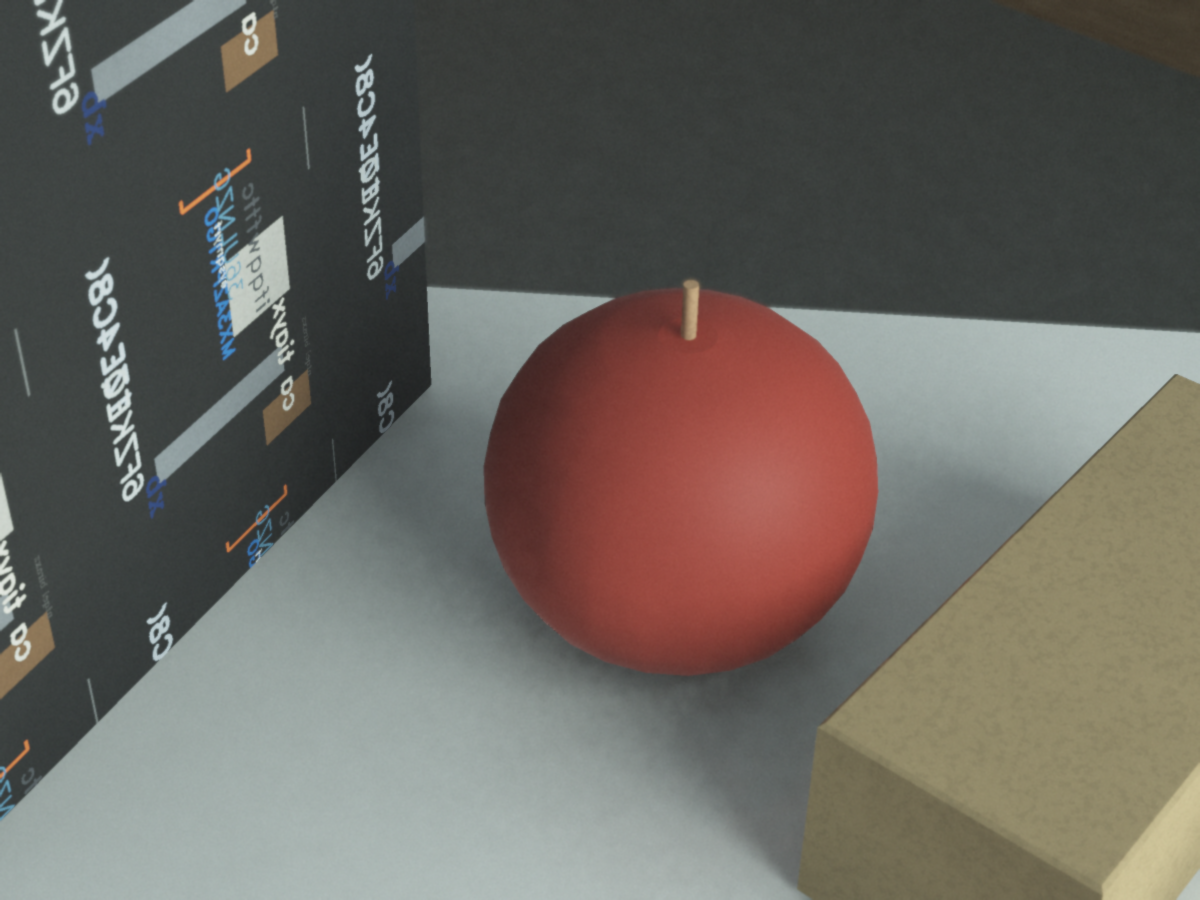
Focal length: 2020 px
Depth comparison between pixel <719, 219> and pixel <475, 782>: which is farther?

pixel <719, 219>

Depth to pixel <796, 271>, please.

10.2 ft

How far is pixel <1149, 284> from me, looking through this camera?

10.2 ft

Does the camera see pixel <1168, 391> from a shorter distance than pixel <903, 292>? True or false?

true

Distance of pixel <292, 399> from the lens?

1.2 ft

